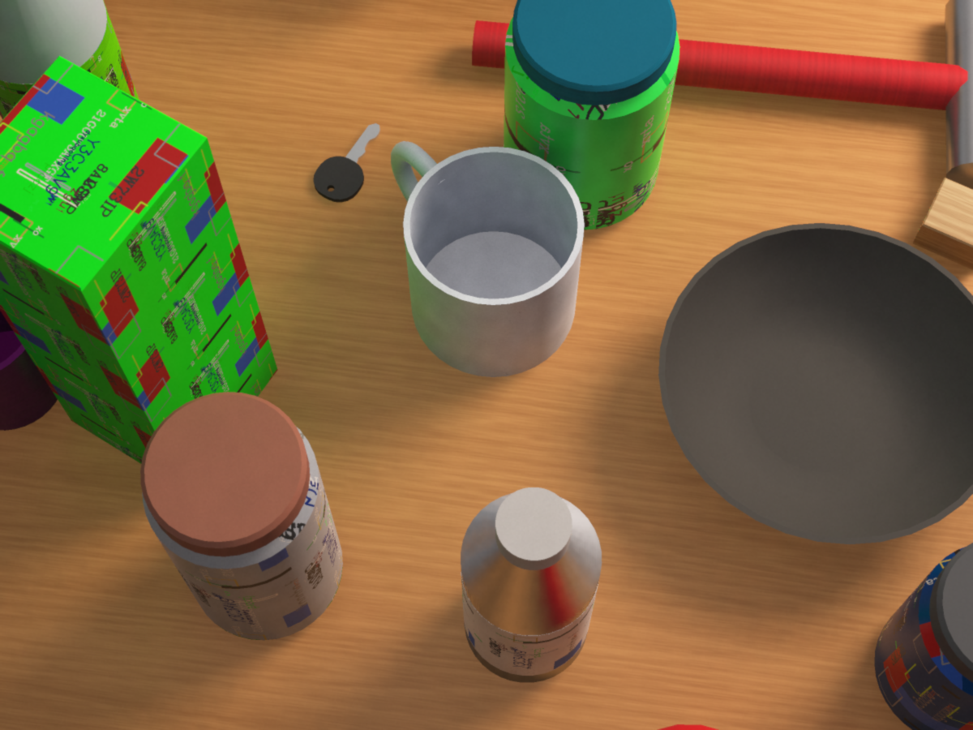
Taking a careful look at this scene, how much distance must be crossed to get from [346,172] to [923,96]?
12.33 inches

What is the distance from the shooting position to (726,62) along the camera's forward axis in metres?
0.843

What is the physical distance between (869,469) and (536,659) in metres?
0.201

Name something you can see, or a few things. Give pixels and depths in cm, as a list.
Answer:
- bowl [825,383]: 78.8 cm
- jar [593,96]: 71.5 cm

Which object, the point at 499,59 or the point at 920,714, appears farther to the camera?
the point at 499,59

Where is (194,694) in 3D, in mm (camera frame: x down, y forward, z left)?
(153, 728, 136)

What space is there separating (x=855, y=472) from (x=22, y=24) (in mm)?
443

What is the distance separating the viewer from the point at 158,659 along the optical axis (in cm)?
73.5

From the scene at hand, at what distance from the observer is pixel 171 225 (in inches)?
23.93

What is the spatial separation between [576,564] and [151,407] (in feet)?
0.649

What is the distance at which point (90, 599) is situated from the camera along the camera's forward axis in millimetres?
747

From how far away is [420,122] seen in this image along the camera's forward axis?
2.811ft

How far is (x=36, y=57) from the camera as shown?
27.73 inches

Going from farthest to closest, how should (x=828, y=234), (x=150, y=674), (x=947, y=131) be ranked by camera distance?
(x=947, y=131)
(x=828, y=234)
(x=150, y=674)

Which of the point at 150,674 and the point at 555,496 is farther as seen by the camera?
the point at 150,674

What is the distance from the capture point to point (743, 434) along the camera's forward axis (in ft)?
2.546

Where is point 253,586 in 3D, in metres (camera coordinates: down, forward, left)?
(0.093, 0.654, 0.098)

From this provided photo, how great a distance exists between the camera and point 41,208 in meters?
0.584
